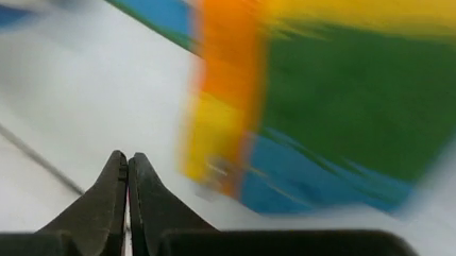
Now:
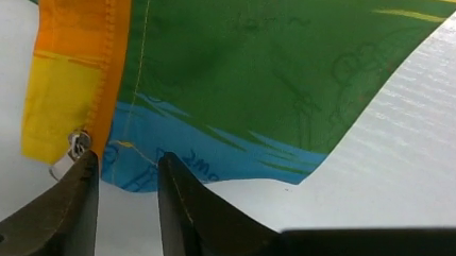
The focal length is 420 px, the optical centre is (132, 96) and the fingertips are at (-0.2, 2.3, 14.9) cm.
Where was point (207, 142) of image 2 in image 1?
[314, 169]
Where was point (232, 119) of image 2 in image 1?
[337, 151]
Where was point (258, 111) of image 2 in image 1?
[358, 144]
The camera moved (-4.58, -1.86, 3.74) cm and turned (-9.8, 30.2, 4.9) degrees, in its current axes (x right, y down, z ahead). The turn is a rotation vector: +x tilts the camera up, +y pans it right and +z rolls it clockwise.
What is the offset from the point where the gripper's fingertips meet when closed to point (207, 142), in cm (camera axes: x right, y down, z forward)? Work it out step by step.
Same point in image 1: (314, 169)
Lens distortion: small
Corrected for the turn = (314, 169) rotated by (9.8, -30.2, -4.9) degrees = (83, 87)
Disparity in x = 83 - 207 = -124 px
Pixels from centre = 83 - 132 = -49 px
Depth = (focal length * move right - pixels from centre * move ahead) / disparity = (420 * (-4.58) - (-49) * 3.74) / (-124) = (-1923.6 - (-183.26)) / (-124) = -1740.34 / (-124) = 14.0 cm
Right of the camera = (x - centre x) * depth / focal length = (207 - 132) * 14.0 / 420 = 2.5 cm
Down from the camera = (y - centre y) * depth / focal length = (142 - 96) * 14.0 / 420 = 1.5 cm
Offset = (right, down, depth) - fingertips = (2.5, 1.5, 14.0) - (-0.2, 2.3, 14.9) = (2.7, -0.8, -0.9) cm
Would the fingertips close on that exact spot? maybe
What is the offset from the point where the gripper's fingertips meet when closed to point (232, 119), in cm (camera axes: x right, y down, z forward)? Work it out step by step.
Same point in image 1: (337, 151)
Lens distortion: small
Corrected for the turn = (337, 151) rotated by (9.8, -30.2, -4.9) degrees = (101, 69)
Disparity in x = 101 - 232 = -131 px
Pixels from centre = 101 - 132 = -31 px
Depth = (focal length * move right - pixels from centre * move ahead) / disparity = (420 * (-4.58) - (-31) * 3.74) / (-131) = (-1923.6 - (-115.94)) / (-131) = -1807.66 / (-131) = 13.8 cm
Right of the camera = (x - centre x) * depth / focal length = (232 - 132) * 13.8 / 420 = 3.3 cm
Down from the camera = (y - centre y) * depth / focal length = (119 - 96) * 13.8 / 420 = 0.8 cm
Offset = (right, down, depth) - fingertips = (3.3, 0.8, 13.8) - (-0.2, 2.3, 14.9) = (3.5, -1.5, -1.1) cm
Would the fingertips close on that exact spot? no
